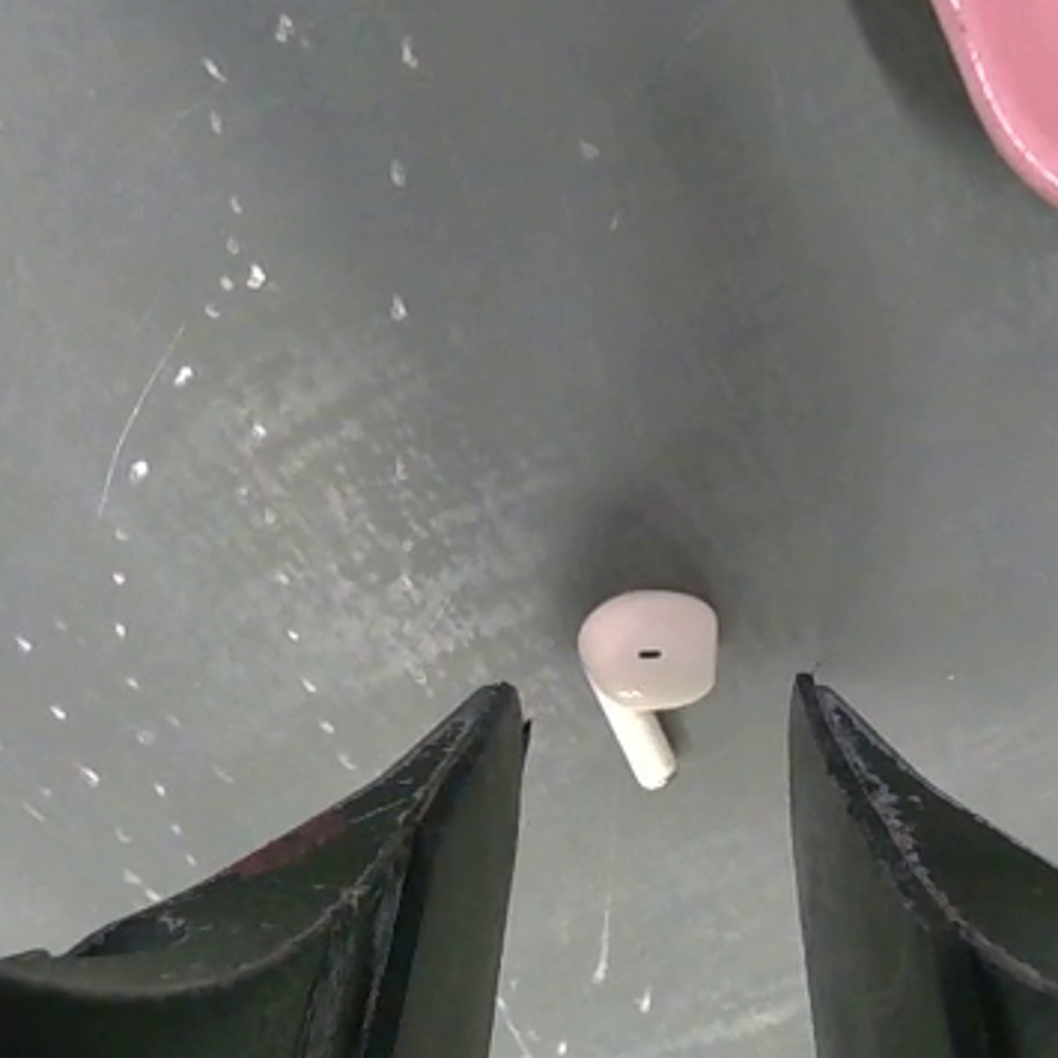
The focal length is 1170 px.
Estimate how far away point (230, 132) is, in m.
0.134
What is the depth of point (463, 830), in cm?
10.4
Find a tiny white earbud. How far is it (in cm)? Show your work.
Position in the image: (648, 642)
Endpoints: (602, 708), (713, 657)
Span in pixels = sqrt((713 - 602)^2 + (708 - 657)^2) = 122 px
Physical span: about 1.6 cm
Distance from the camera = focal length * physical span / span in pixels = 1170 * 1.6 / 122 = 15.3 cm
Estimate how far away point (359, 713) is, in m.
0.169
